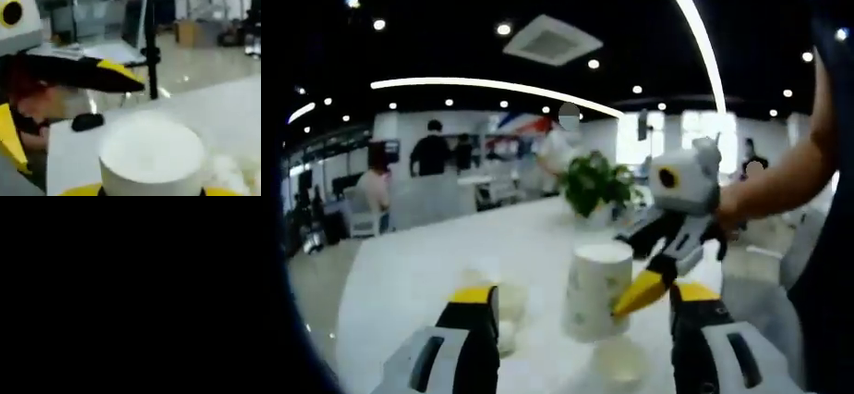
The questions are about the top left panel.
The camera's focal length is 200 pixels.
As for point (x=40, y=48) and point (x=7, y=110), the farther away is point (x=40, y=48).
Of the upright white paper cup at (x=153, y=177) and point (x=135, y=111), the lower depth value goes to the upright white paper cup at (x=153, y=177).
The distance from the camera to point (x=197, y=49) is 5126 mm.
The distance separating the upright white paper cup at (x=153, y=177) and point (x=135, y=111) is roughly 558 mm.
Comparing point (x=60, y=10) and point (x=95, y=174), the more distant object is point (x=60, y=10).
